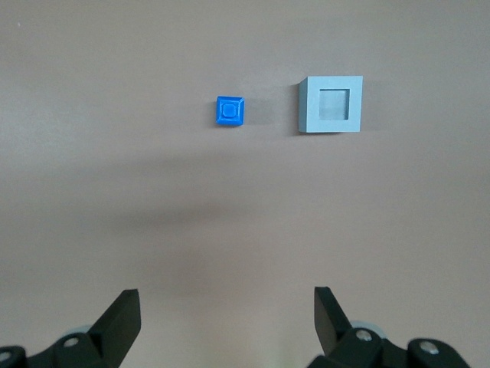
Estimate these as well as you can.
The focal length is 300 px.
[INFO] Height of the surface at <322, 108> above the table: 6.9 cm
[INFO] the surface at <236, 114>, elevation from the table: 6.6 cm
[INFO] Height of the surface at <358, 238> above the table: 0.0 cm
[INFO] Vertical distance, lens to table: 57.8 cm
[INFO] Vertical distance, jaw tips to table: 43.6 cm
